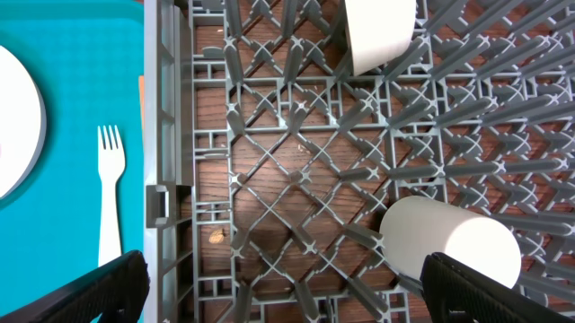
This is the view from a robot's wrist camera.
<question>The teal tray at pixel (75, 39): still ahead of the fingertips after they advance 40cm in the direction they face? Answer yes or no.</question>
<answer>No</answer>
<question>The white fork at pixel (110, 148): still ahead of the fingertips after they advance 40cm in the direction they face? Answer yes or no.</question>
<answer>No</answer>
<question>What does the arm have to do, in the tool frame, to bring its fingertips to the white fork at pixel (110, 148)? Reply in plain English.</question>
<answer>In the end effector's own frame, reaching the white fork at pixel (110, 148) takes a move of 17.6cm to the left, 3.9cm down and 19.5cm forward.</answer>
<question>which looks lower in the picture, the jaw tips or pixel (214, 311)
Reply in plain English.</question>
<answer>Pixel (214, 311) is lower in the picture.</answer>
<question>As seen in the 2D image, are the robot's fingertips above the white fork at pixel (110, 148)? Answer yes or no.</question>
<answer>No.</answer>
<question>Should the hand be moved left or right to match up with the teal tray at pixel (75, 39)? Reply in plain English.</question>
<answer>To line up with the teal tray at pixel (75, 39), the gripper must shift left.</answer>
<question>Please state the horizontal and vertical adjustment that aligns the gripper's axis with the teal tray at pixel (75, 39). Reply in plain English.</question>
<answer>Aligning the claw with the teal tray at pixel (75, 39) in the end effector's frame takes 22.2cm to the left and 6.0cm up.</answer>
